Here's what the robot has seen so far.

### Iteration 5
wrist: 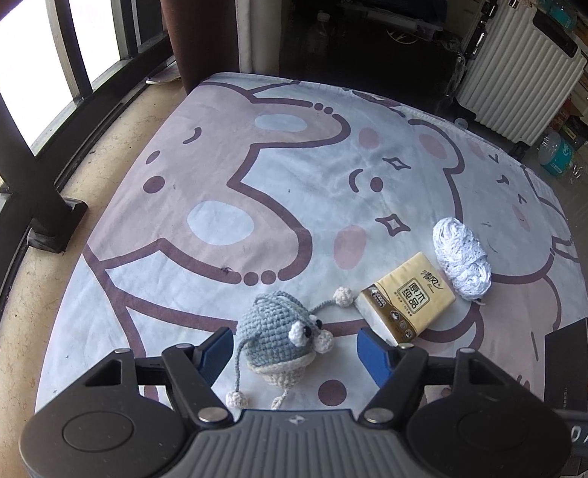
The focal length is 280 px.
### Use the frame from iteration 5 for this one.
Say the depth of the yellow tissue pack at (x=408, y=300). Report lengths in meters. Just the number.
0.201

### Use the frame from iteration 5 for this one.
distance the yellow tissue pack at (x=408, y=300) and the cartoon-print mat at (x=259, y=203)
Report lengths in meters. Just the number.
0.160


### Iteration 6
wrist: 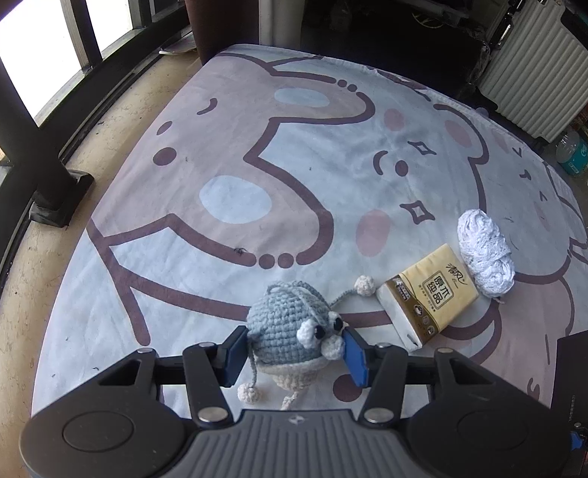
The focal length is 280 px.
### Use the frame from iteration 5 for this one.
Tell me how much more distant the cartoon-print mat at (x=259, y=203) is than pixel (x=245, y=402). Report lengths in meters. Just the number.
0.100

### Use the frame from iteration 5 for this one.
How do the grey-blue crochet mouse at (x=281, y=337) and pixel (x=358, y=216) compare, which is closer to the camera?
grey-blue crochet mouse at (x=281, y=337)


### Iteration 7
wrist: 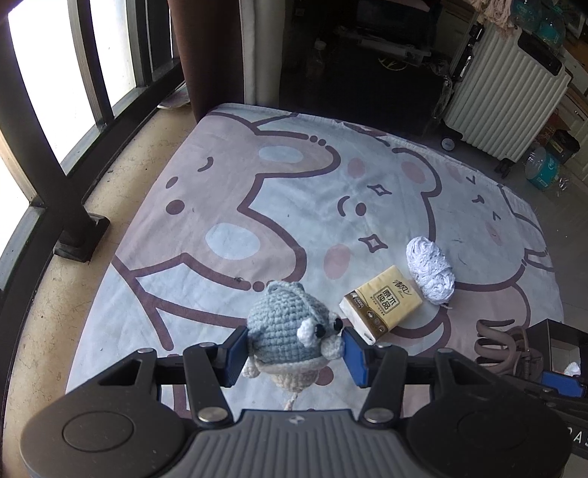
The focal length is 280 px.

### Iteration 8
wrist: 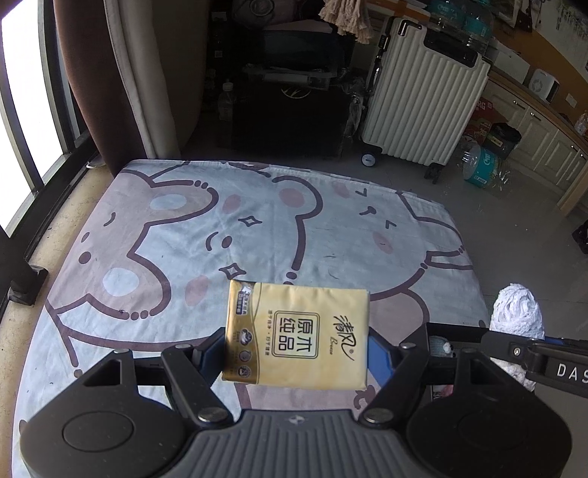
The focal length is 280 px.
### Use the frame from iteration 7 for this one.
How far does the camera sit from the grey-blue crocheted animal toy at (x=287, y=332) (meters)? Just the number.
0.130

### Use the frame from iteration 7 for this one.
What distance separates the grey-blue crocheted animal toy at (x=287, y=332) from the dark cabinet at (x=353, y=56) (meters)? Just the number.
0.763

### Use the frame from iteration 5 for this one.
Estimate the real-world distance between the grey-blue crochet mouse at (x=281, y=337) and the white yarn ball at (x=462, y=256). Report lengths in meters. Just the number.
0.178

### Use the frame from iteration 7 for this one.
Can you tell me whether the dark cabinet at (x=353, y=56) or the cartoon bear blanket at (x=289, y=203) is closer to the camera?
cartoon bear blanket

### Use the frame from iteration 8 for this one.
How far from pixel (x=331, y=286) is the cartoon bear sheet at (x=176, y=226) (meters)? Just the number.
0.258

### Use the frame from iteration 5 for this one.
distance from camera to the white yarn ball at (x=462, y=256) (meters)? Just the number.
0.221

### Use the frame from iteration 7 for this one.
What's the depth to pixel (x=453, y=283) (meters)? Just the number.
0.273

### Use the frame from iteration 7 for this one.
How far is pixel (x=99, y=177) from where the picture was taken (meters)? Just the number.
0.422

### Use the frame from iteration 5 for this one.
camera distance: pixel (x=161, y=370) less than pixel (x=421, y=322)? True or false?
true

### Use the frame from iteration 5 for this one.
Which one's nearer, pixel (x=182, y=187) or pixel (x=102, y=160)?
pixel (x=182, y=187)

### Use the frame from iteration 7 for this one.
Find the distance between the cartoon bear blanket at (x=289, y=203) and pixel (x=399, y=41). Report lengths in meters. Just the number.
0.713

